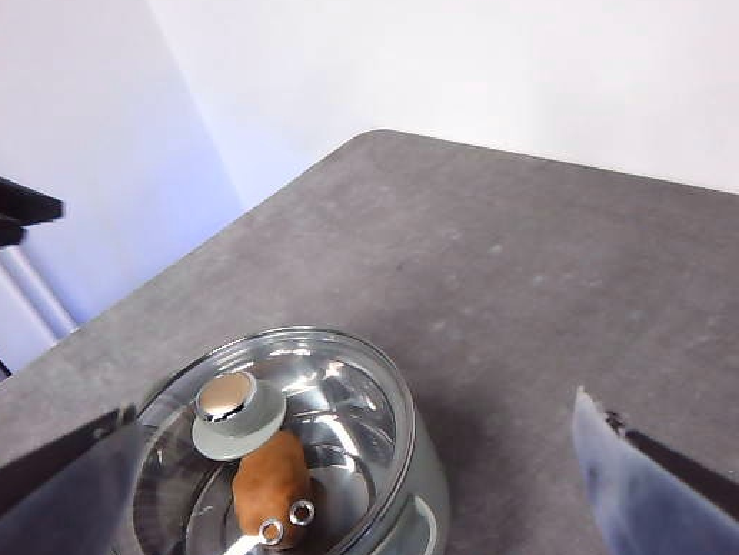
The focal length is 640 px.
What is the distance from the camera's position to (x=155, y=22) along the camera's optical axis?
1448mm

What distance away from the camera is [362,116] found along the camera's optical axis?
1.17 metres

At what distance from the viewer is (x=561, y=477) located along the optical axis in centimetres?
53.6

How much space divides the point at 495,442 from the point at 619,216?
35.4cm

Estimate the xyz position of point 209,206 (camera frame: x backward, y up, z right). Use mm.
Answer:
(-1687, 185, -419)

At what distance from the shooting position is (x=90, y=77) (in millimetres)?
1396

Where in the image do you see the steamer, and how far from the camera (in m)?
[386, 529], 0.407 m

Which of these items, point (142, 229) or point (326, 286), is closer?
point (326, 286)

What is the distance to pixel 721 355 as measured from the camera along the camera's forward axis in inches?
23.13

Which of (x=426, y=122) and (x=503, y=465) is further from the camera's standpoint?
(x=426, y=122)

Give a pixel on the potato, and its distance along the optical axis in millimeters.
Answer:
(272, 481), 480 millimeters

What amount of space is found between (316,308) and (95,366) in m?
0.29

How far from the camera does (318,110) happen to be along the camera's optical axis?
1257 millimetres

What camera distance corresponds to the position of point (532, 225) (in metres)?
0.81

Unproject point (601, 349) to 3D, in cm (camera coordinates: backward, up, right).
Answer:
(-62.9, -7.0, 22.5)

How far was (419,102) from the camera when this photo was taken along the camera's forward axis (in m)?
1.05

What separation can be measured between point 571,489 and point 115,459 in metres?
0.48

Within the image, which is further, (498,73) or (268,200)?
(268,200)

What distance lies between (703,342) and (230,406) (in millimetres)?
439
